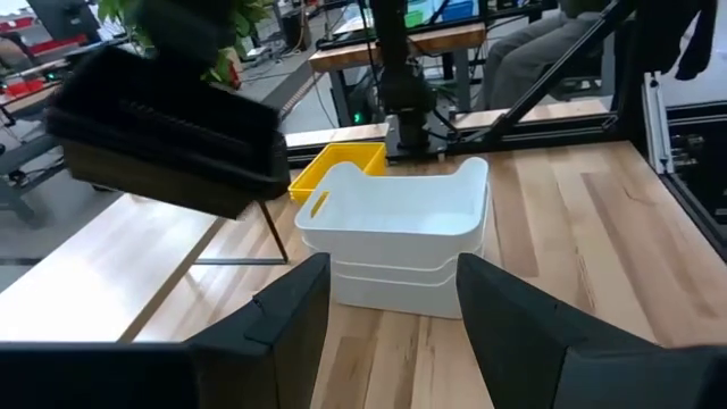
Of the spot at (686, 98) and the spot at (527, 258), the more remote from the camera is the spot at (686, 98).
The straight-line distance between the spot at (527, 258) and the spot at (686, 98) is 48.5 cm.
The image puts the spot at (486, 128) at a depth of 68.5 cm.
Of the two, the spot at (389, 238) and the spot at (298, 123), the farther is the spot at (298, 123).
The spot at (30, 43) lies at roughly 335.1 cm from the camera.
